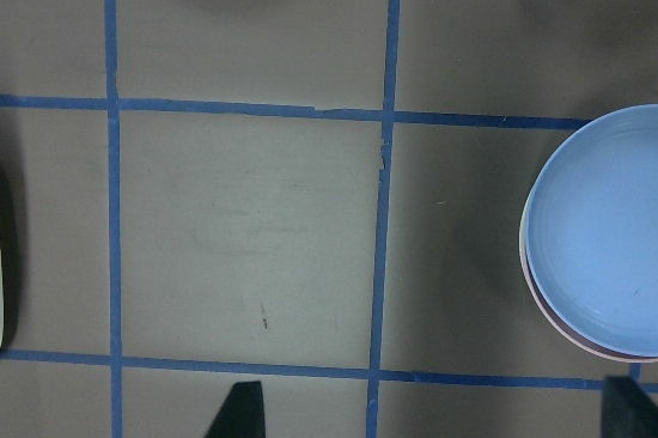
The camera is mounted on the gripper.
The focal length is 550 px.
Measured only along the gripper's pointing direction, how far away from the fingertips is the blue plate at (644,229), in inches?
For the fingertips to be even with the blue plate at (644,229), the arm must advance 13.1 in.
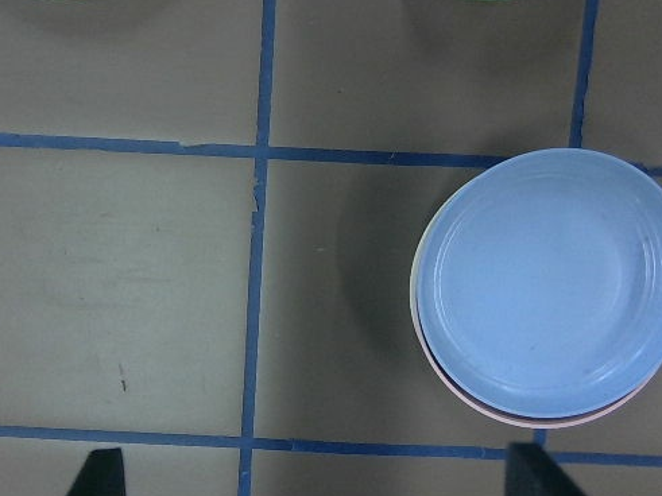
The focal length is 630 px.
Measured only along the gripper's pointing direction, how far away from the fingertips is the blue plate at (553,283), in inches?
For the fingertips to be even with the blue plate at (553,283), the arm must advance 13.2 in.
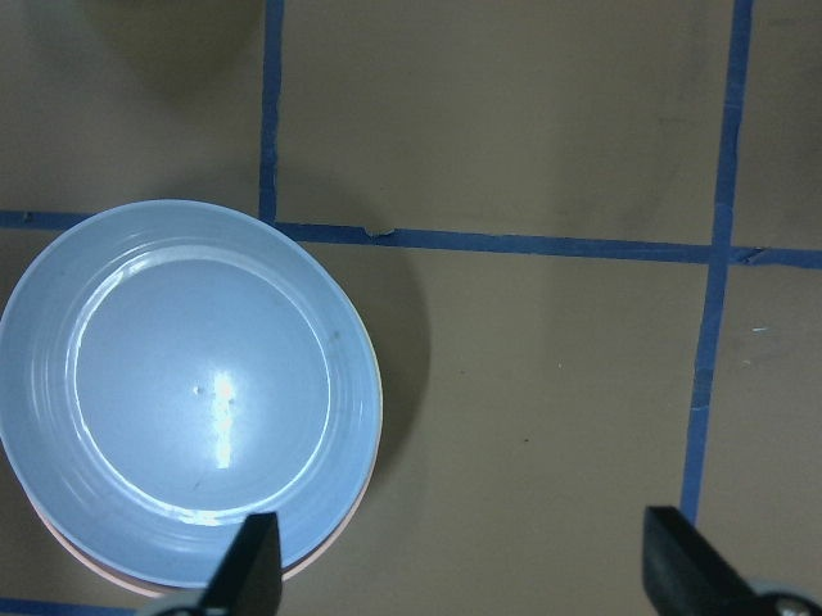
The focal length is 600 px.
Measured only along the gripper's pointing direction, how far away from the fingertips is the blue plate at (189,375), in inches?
For the fingertips to be even with the blue plate at (189,375), the arm must advance 7.0 in.
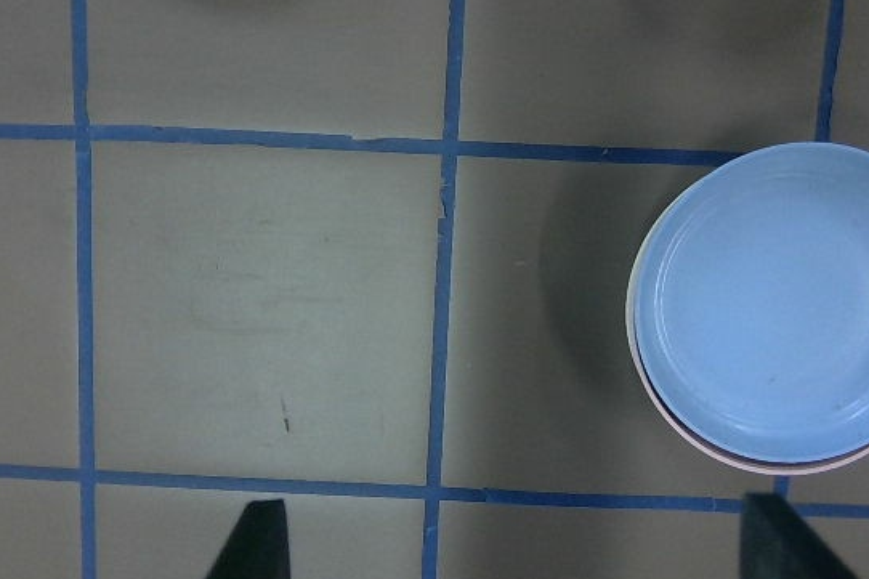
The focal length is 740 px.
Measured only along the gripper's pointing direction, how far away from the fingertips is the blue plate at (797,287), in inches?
For the fingertips to be even with the blue plate at (797,287), the arm must advance 13.2 in.
